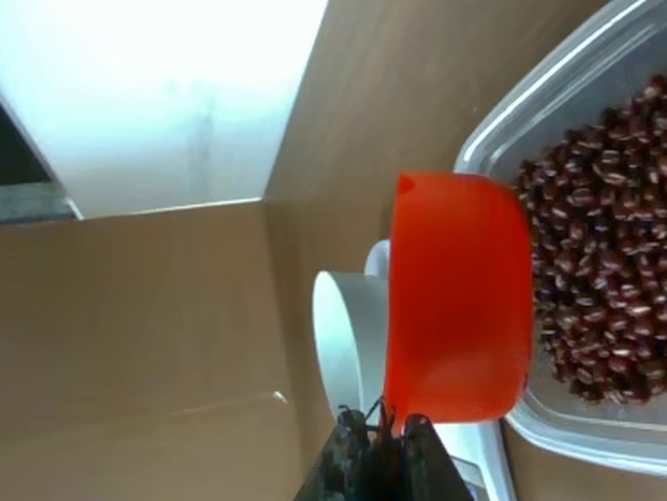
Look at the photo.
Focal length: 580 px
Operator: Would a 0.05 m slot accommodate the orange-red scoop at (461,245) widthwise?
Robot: yep
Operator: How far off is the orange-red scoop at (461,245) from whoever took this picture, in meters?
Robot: The orange-red scoop at (461,245) appears at a camera distance of 0.11 m.
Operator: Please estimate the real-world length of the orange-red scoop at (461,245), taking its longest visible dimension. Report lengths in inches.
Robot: From one end to the other, the orange-red scoop at (461,245) is roughly 2 in.
